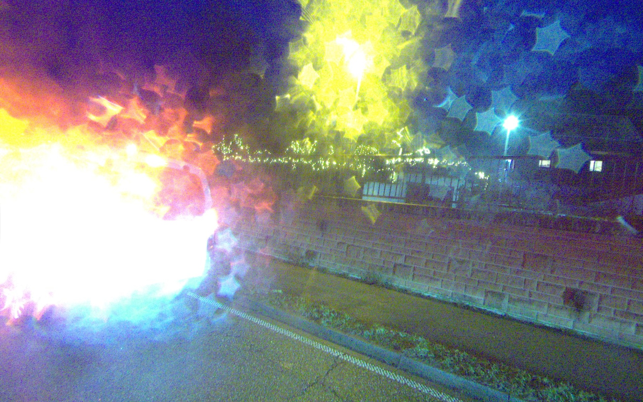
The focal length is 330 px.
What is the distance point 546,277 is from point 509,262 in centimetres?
56

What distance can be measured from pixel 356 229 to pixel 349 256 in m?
0.60

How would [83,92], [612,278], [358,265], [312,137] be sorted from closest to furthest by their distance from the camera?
[83,92] < [612,278] < [358,265] < [312,137]

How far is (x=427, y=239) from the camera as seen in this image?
650 centimetres

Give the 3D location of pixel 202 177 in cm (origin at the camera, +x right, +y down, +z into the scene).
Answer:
(-150, -39, 411)

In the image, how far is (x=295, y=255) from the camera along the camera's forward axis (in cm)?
810

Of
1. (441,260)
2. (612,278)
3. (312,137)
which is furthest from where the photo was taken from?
(312,137)

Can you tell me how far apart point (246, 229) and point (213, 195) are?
5.09 m

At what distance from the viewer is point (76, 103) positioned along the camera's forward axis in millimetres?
3077

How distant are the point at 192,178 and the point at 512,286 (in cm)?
537

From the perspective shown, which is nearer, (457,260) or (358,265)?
(457,260)

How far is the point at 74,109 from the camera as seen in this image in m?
2.94

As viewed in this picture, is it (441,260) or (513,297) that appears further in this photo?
(441,260)

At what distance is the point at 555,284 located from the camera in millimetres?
5378

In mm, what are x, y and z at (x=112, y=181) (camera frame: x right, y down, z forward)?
(-2008, -266, 3154)

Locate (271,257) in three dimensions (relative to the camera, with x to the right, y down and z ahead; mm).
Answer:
(-1331, 1178, 8462)

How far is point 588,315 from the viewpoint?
511cm

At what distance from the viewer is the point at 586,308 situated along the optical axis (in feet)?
16.8

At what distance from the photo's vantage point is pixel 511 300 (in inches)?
223

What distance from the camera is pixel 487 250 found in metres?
5.93

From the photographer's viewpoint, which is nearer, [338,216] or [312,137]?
[338,216]

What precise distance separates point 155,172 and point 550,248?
596 cm

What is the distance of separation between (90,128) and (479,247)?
5.97 metres
